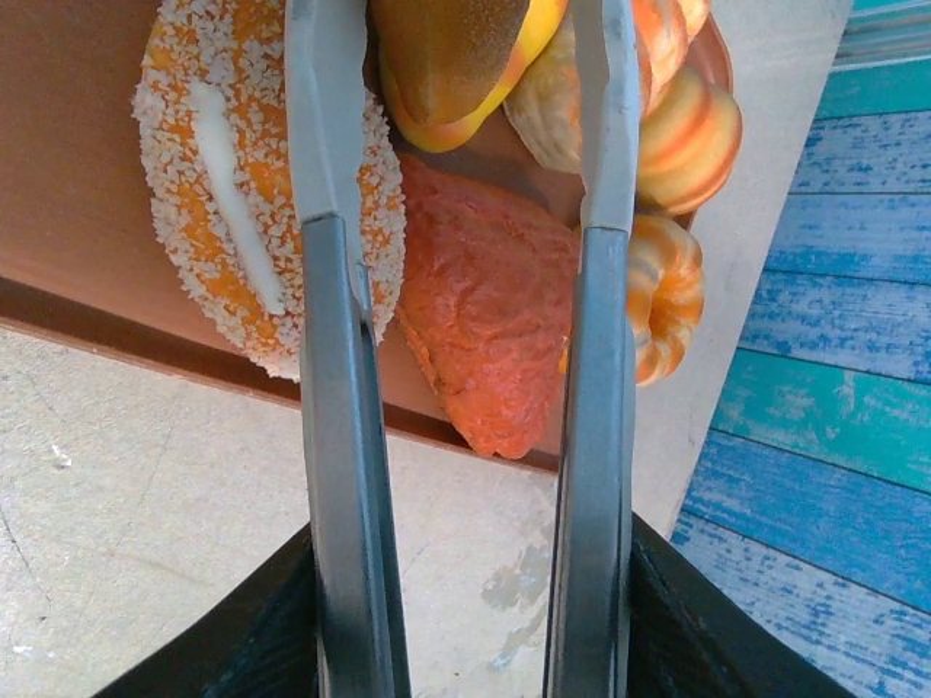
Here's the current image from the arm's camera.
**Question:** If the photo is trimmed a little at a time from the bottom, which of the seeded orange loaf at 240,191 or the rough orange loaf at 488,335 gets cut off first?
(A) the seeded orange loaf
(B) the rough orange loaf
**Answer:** (B) the rough orange loaf

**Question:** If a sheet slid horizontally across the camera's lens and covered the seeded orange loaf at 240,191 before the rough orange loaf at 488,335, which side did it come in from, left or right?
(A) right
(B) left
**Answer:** (B) left

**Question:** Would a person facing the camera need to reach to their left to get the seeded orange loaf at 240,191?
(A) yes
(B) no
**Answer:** (B) no

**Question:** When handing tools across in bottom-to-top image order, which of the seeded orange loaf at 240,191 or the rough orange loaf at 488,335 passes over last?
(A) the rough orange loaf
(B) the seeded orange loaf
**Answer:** (B) the seeded orange loaf

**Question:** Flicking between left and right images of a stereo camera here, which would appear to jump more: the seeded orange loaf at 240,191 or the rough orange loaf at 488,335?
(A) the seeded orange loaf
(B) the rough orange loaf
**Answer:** (A) the seeded orange loaf

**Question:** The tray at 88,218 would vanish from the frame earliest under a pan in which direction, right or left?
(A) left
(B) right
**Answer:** (B) right

